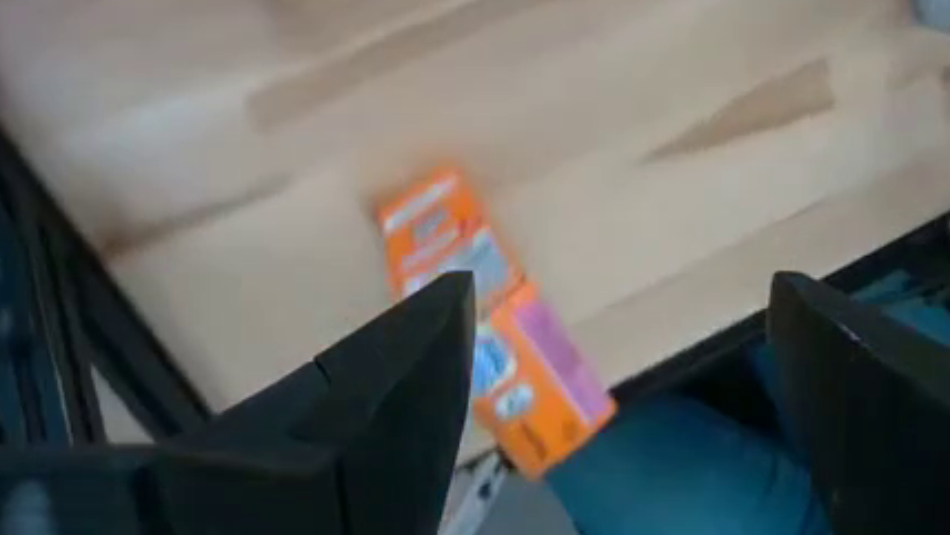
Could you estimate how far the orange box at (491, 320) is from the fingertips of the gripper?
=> From the fingertips, the distance to the orange box at (491, 320) comes to 129 mm.
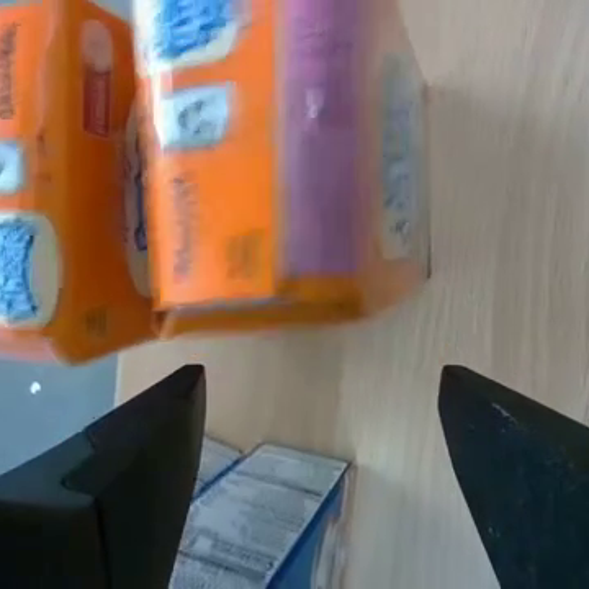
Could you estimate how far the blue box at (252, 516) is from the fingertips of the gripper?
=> From the fingertips, the distance to the blue box at (252, 516) comes to 77 mm.
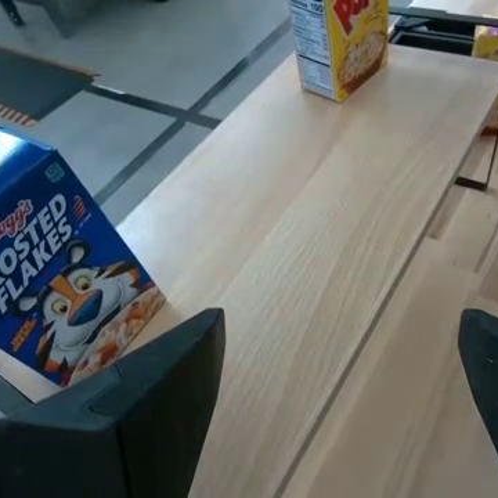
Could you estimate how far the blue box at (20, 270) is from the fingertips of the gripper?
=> From the fingertips, the distance to the blue box at (20, 270) comes to 152 mm.
